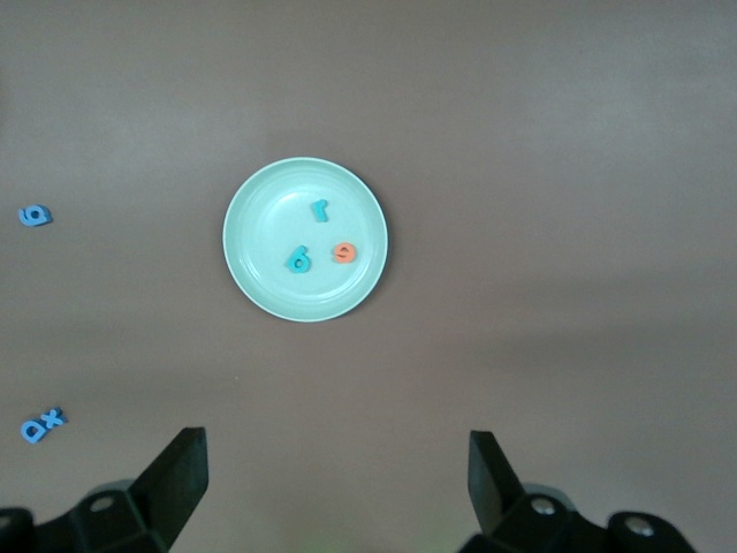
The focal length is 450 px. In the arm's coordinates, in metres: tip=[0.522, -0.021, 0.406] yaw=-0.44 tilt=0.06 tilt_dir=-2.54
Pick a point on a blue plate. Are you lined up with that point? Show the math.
Blue plate: at (303, 206)
Spot straight below the gripper: (368, 274)
Error right in the picture ≈ -0.080 m
Error up in the picture ≈ 0.083 m
Picture right, in the arm's axes = (cos(yaw), sin(yaw)) = (cos(-0.44), sin(-0.44)) = (0.905, -0.426)
Picture up, in the arm's axes = (-sin(yaw), cos(yaw)) = (0.426, 0.905)
Move = error right × picture right + error up × picture up = -0.080 × (0.905, -0.426) + 0.083 × (0.426, 0.905) = (-0.037, 0.109) m
Target = tip + move = (0.522, -0.021) + (-0.037, 0.109) = (0.485, 0.088) m
Length of the move = √((-0.037)² + 0.109²) = 0.115 m
Lined up (within 0.02 m)? 0.115 ≥ 0.02, so no
